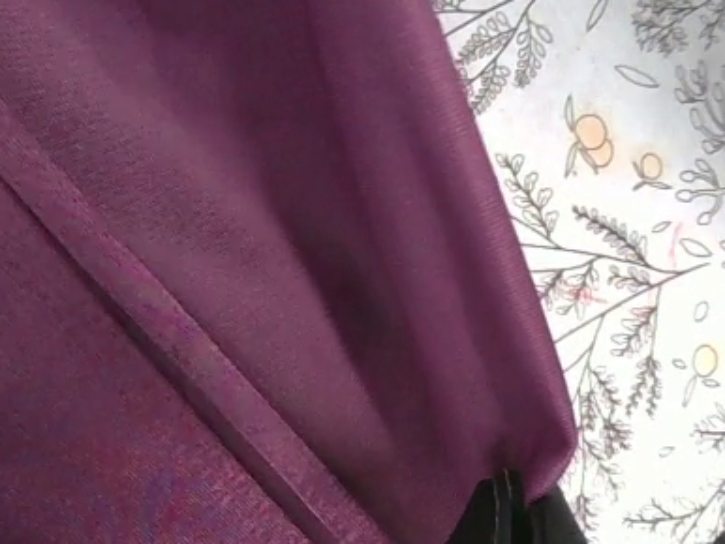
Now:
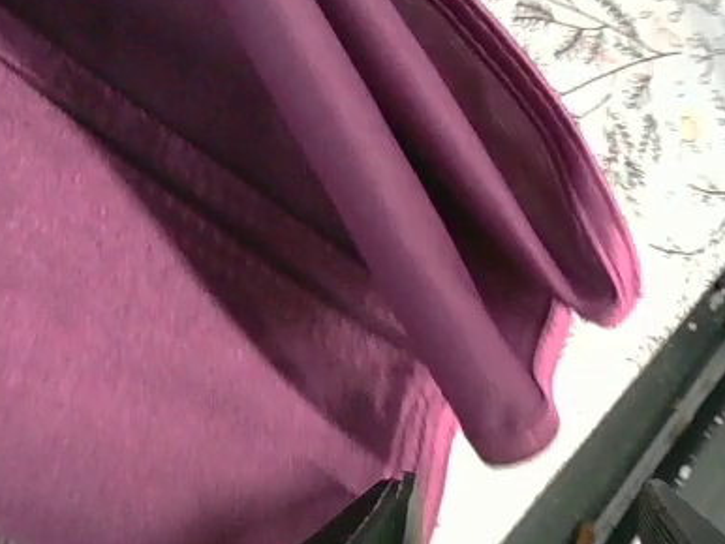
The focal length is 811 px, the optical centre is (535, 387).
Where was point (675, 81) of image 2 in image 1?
[694, 303]
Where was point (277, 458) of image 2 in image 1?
out of view
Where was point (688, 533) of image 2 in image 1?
on the gripper
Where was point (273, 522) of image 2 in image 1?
out of view
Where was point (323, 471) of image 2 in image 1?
out of view
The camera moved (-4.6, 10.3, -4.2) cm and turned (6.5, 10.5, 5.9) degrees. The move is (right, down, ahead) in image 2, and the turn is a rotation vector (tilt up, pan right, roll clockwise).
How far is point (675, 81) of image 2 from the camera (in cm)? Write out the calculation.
Same point in image 1: (694, 303)
Lens distortion: small
With the camera's turn undone = (694, 303) rotated by (-6.5, -10.5, -5.9) degrees = (538, 388)
Shift in y = 388 - 81 = 307 px
Pixels from centre = 388 - 387 = 1 px
Depth = (focal length · move down - pixels from centre · move ahead) / shift = (811 · 10.3 - 1 · (-4.2)) / 307 = (8353.3 - (-4.2)) / 307 = 8357.5 / 307 = 27.2 cm
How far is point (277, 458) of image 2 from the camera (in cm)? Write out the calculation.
Same point in image 1: out of view, so can't triangulate
Depth by eye ≈ 15.7 cm
